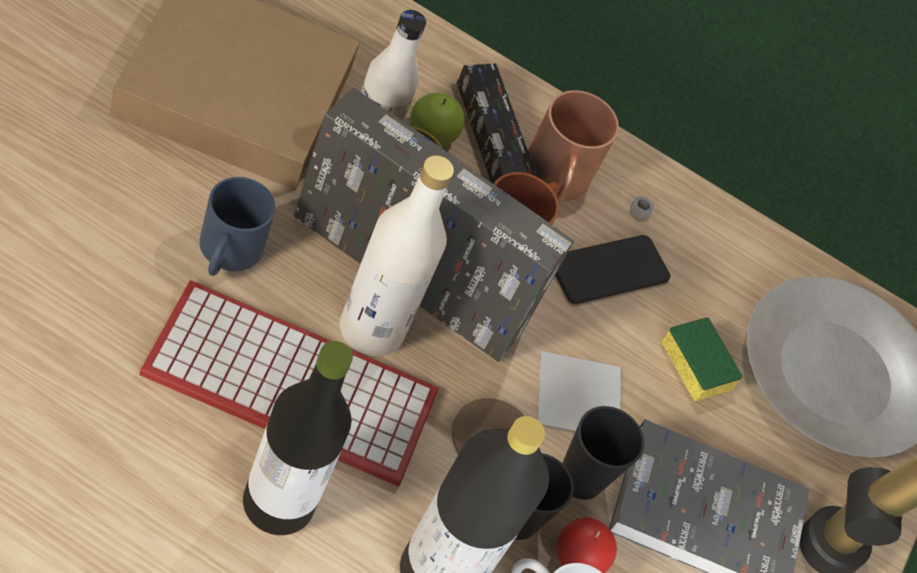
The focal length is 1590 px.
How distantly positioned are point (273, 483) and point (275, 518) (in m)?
0.07

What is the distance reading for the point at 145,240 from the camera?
1.78m

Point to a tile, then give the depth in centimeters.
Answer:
[574, 389], 182.0 centimeters

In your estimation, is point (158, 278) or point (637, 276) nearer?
point (158, 278)

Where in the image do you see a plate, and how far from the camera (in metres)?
(837, 364), 1.941 metres

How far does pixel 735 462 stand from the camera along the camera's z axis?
1794mm

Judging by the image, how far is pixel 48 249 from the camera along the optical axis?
5.714ft

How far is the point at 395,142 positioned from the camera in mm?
1703

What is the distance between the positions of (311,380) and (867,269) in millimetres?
1708

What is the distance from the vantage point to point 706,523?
1.74 meters

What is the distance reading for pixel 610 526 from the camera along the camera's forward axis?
1.74 metres

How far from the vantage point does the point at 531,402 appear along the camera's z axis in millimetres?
1798

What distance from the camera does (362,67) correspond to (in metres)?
2.01

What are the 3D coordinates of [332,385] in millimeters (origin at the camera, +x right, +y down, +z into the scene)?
(-114, 89, 1423)

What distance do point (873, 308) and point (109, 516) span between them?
0.98m

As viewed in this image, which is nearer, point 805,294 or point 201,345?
point 201,345

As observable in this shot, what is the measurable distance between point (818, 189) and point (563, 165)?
1191mm

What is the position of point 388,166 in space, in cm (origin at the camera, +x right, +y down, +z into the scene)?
(-7.5, -12.8, 169.7)

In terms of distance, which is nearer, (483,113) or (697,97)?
(483,113)
